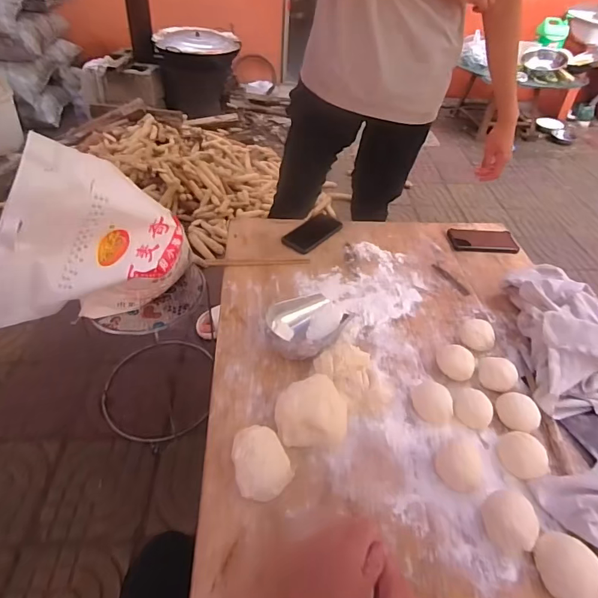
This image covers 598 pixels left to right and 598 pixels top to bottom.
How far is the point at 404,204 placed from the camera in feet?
7.81

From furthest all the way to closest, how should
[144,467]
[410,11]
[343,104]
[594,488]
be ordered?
[144,467] → [343,104] → [410,11] → [594,488]

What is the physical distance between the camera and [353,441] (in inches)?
28.03

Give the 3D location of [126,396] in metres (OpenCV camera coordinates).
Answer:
(-0.512, 0.277, 1.393)

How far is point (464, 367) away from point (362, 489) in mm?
286

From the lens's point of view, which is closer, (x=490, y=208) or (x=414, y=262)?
(x=414, y=262)

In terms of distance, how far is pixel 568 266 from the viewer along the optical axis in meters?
1.89

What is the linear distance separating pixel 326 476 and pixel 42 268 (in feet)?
2.28

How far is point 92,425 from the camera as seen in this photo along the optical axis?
53.20 inches

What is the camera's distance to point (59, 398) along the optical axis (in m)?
1.42

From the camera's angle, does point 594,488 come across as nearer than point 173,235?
Yes

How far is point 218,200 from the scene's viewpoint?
80.40 inches

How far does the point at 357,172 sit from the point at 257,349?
697 millimetres

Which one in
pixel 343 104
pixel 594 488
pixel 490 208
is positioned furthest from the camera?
pixel 490 208

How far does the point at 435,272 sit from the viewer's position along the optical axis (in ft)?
3.39

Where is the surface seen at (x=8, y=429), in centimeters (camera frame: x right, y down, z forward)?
(-82.5, 35.7, 135.8)

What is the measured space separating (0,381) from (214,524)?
1156mm

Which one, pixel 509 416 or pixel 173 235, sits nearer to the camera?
pixel 509 416

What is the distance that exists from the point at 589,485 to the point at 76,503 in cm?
113.0

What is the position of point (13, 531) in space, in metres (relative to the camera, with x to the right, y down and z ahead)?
(-0.676, 0.538, 1.172)

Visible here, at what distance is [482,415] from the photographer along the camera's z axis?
745mm

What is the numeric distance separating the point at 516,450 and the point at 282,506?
1.174ft

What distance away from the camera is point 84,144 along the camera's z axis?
2.23 metres
